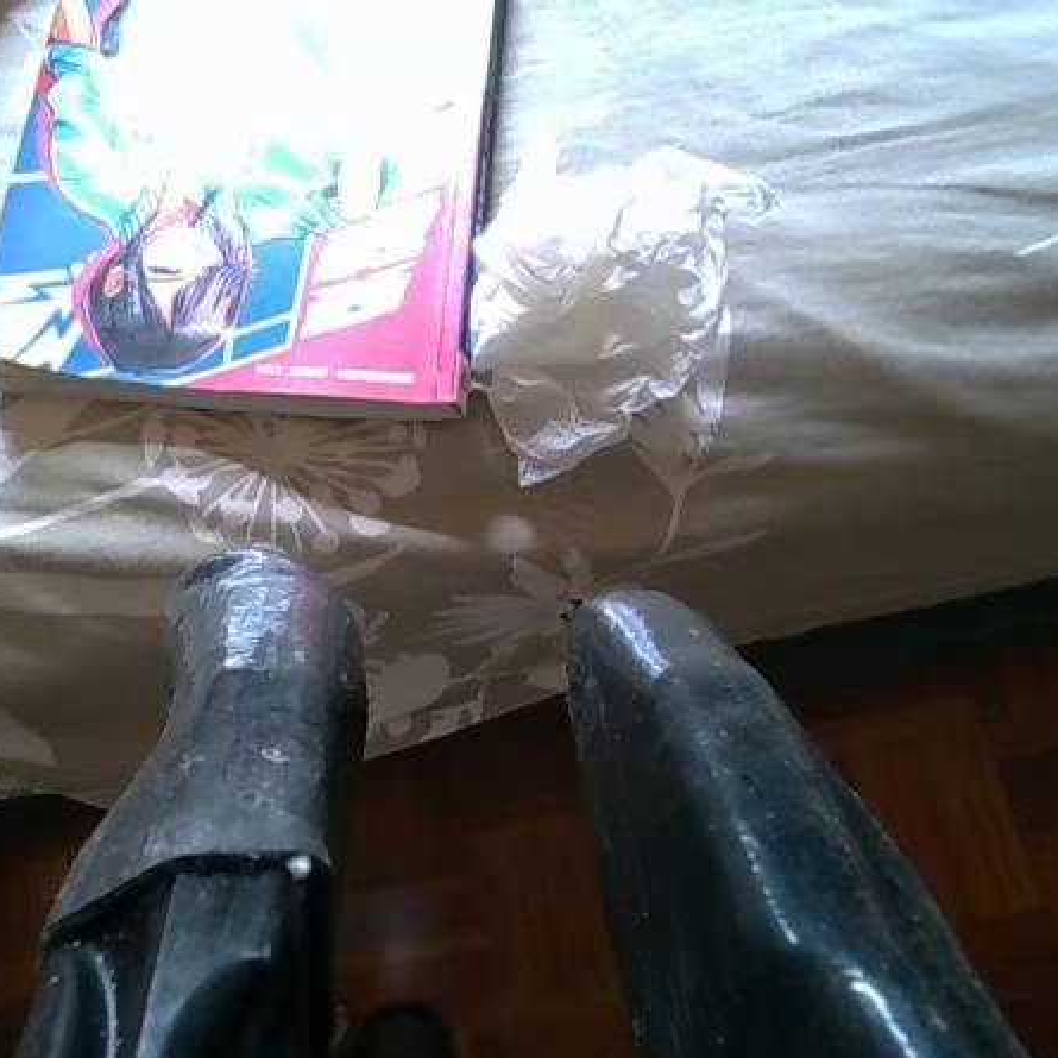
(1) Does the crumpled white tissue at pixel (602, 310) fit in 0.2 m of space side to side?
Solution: yep
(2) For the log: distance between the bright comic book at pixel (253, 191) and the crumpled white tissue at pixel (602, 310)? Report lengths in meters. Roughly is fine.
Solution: 0.12 m
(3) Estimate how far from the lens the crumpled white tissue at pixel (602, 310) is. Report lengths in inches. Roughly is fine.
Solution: 11 in
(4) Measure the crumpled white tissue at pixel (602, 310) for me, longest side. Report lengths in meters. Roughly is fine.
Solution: 0.11 m
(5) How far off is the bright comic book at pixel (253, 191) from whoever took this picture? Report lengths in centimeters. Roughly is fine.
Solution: 30 cm
